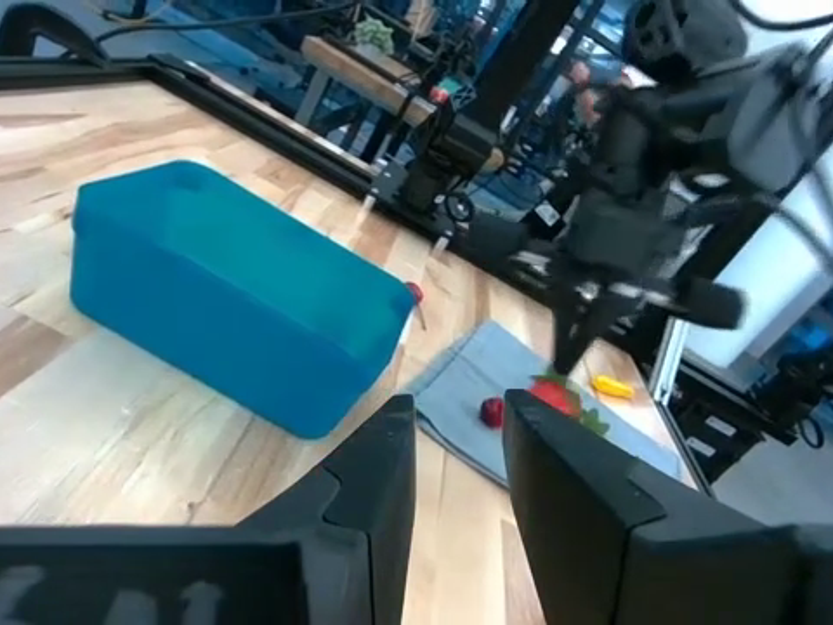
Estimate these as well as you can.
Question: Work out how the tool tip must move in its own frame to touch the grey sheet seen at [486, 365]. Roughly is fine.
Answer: right: 6 cm, down: 16 cm, forward: 37 cm

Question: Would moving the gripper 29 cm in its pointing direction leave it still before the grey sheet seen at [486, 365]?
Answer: yes

